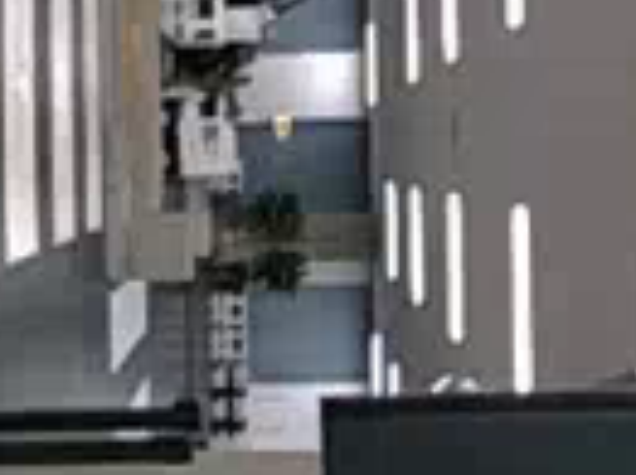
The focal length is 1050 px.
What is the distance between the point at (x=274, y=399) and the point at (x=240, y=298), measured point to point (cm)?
roughly 138 centimetres
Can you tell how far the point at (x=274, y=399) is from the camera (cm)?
Somewhere near 1298 centimetres.
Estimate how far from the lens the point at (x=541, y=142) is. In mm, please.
The depth is 6204 millimetres.
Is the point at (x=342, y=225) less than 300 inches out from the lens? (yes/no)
No.
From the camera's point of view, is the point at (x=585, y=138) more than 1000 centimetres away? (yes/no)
No.
